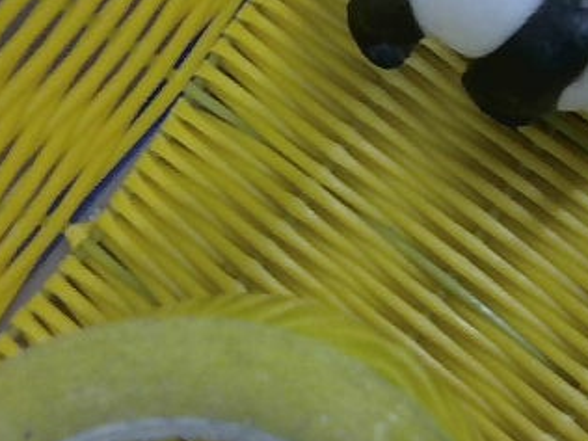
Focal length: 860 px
3D dist the spot at (x=374, y=363) to the spot at (x=159, y=404) - 1.2 in.
the spot at (x=374, y=363) depth (from camera) - 5.1 in.
the spot at (x=544, y=67) observed depth - 6.0 in.
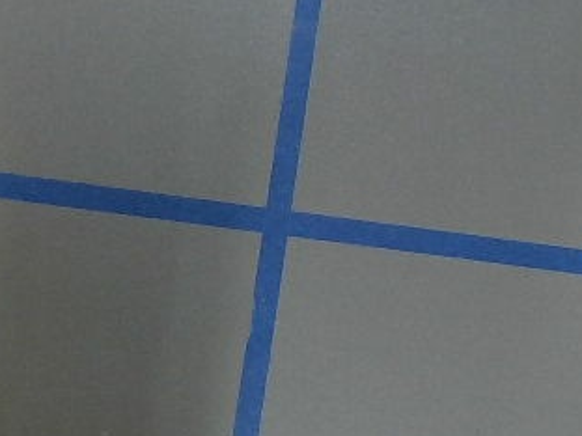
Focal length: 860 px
3D dist the spot at (x=323, y=153) to the spot at (x=390, y=423) - 4.3 in.
the spot at (x=323, y=153) depth (from camera) - 13.5 in.
the spot at (x=120, y=41) observed depth - 13.7 in.
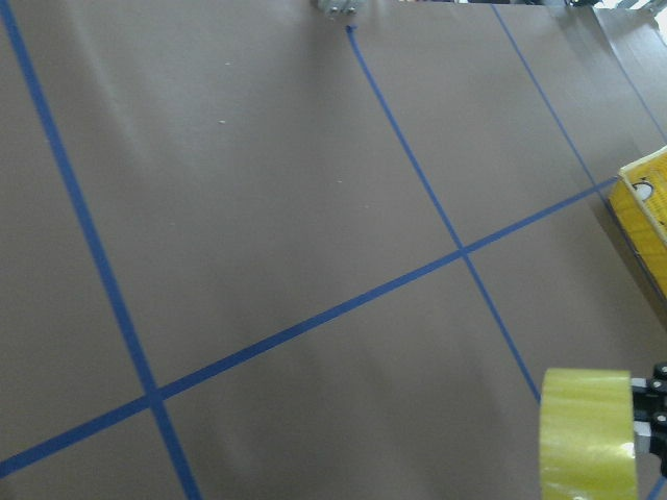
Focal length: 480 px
3D dist the spot at (x=265, y=174) to the spot at (x=44, y=40) - 9.3 in.
the spot at (x=38, y=21) depth (from camera) - 17.6 in.
the spot at (x=44, y=40) observed depth - 17.5 in.
